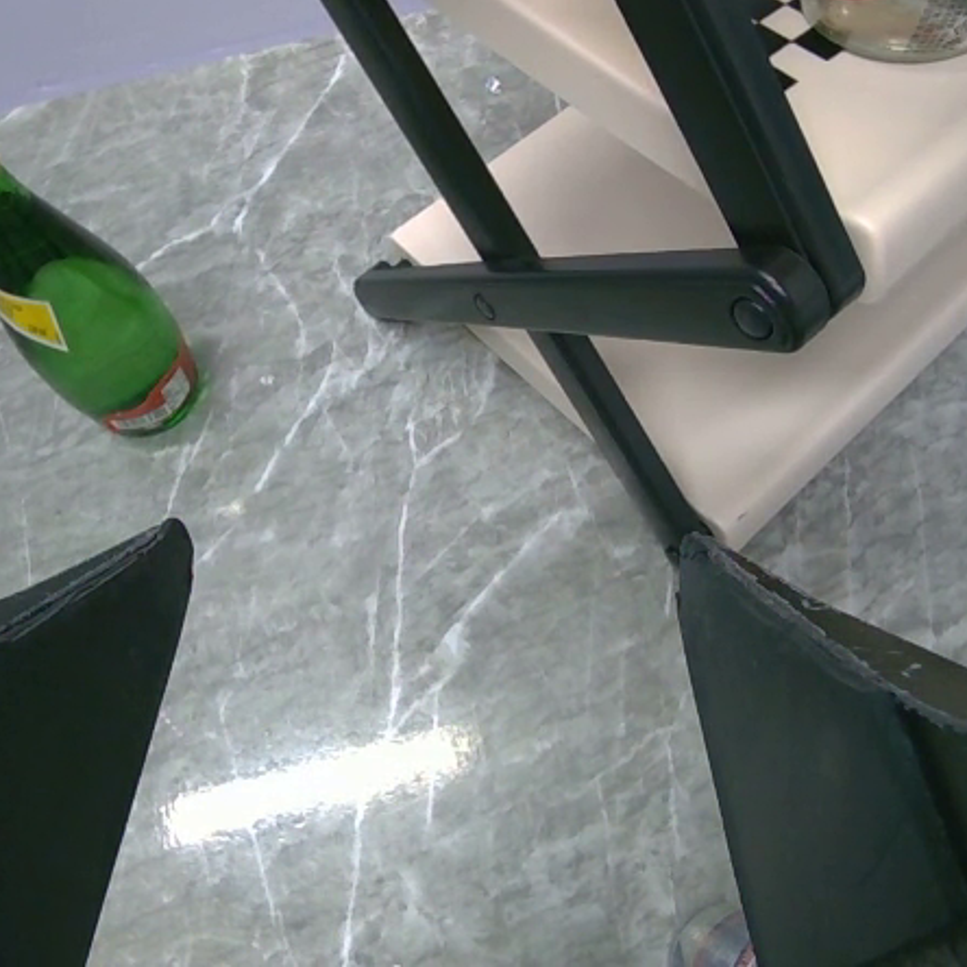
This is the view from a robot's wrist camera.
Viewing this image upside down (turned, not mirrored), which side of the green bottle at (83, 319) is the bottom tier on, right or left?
Left
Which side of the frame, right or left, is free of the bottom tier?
Left
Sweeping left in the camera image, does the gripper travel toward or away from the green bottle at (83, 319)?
Toward
